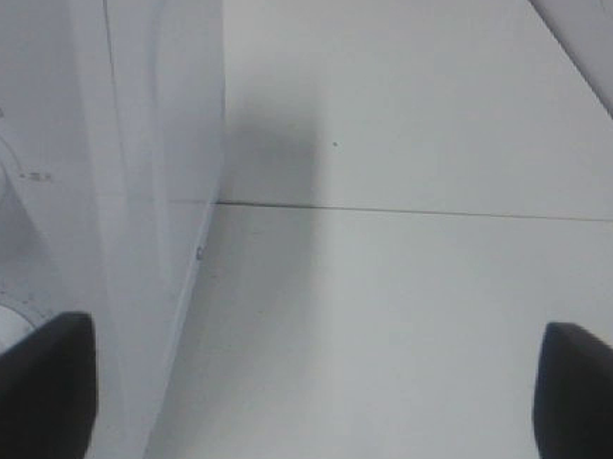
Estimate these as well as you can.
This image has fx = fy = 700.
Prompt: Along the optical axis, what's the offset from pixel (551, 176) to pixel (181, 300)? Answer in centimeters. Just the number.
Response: -18.7

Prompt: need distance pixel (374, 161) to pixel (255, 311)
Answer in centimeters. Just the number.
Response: 21.5

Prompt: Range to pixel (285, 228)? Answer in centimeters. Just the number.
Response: 52.3

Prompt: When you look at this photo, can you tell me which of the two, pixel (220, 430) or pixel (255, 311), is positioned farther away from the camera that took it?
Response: pixel (255, 311)

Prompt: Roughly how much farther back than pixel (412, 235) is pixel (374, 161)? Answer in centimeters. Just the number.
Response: 8.6

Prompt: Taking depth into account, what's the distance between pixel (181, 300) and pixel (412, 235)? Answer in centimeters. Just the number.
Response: 19.1

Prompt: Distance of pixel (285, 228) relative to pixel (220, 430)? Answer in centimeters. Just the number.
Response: 18.3

